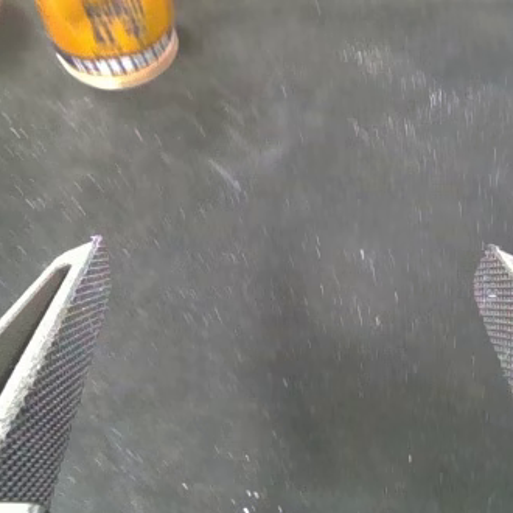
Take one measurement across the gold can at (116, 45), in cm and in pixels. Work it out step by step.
Physical size ~ 6.1 cm
Edges: (53, 45), (177, 45)
Size in pixels = 177 - 53 = 124 px
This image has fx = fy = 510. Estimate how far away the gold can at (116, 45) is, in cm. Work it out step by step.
Distance = focal length * physical size / size in pixels = 510 * 6.1 / 124 = 25.1 cm
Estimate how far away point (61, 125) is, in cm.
24.8
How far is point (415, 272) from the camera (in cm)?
21.6
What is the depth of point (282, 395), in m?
0.194
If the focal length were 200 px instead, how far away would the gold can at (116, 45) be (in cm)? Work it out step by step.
Distance = focal length * physical size / size in pixels = 200 * 6.1 / 124 = 9.8 cm
